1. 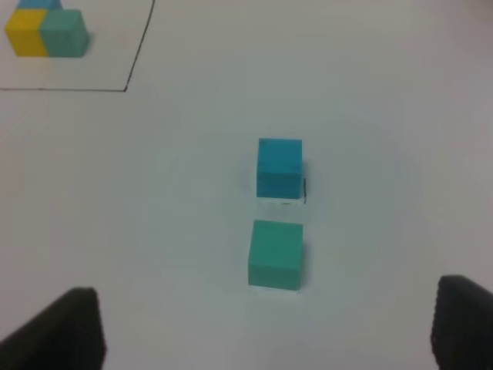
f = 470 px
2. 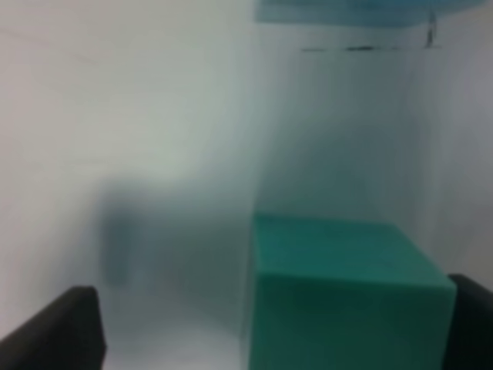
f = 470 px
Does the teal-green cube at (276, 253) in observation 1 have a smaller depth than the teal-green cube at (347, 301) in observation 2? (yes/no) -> no
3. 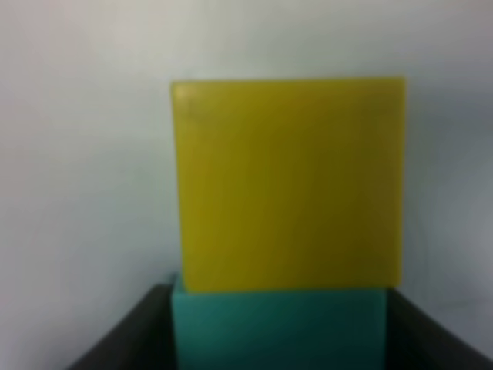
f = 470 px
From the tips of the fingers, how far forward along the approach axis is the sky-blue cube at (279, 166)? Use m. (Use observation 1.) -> 0.291
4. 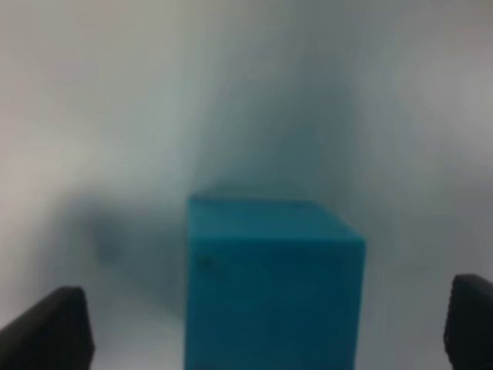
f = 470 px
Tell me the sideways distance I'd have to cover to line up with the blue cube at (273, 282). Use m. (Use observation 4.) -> 0.003 right
